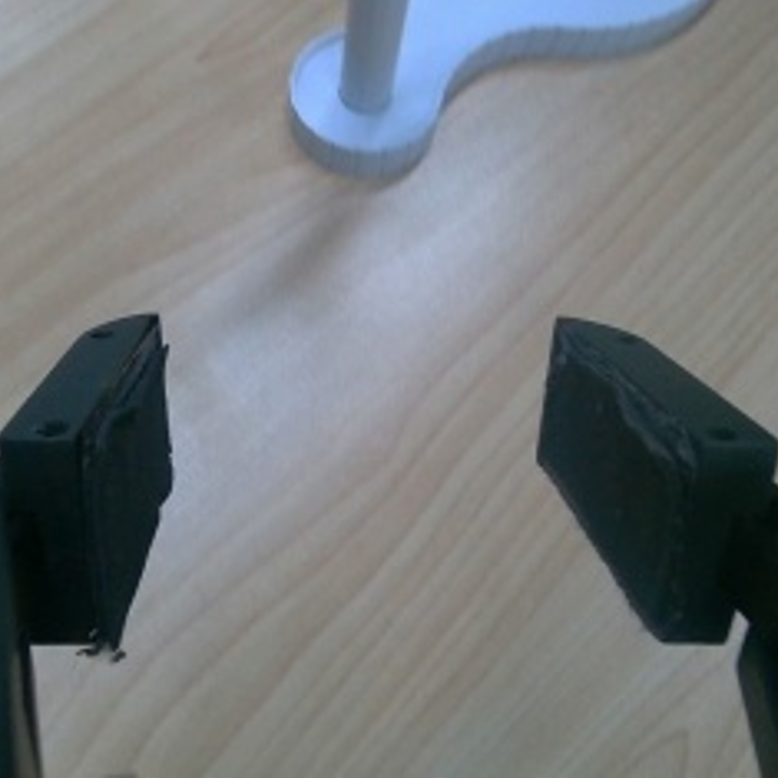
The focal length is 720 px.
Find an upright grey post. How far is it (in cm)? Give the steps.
Location: (389, 84)
Edge pixels: (346, 42), (398, 51)
Size in the image = sqrt((398 - 346)**2 + (51 - 42)**2) = 53 px
True size ~ 1.8 cm
Distance = focal length * true size / size in the image = 720 * 1.8 / 53 = 24.5 cm
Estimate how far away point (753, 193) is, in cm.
28.1
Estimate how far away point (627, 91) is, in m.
0.29
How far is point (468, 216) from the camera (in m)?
0.27
